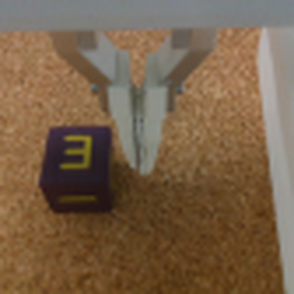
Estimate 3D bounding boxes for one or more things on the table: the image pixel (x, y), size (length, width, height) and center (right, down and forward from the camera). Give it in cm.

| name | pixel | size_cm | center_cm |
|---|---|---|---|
| purple cube | [75, 173] | [3.6, 3.4, 3.4] | [-3.5, 1.4, 20.2] |

